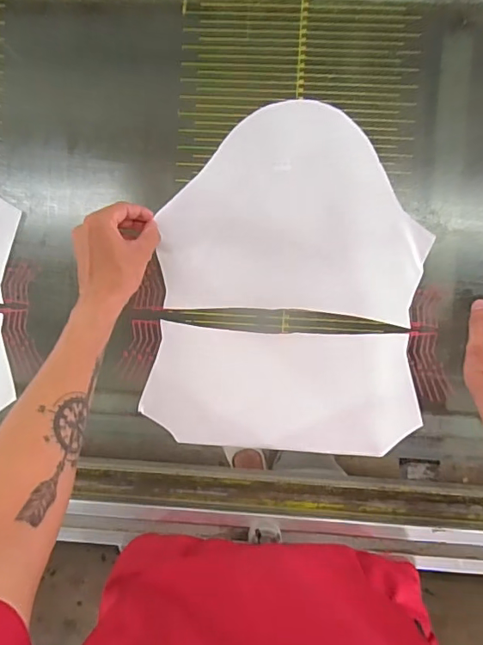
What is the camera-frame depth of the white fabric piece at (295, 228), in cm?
56.6
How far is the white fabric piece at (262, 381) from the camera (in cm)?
59.3
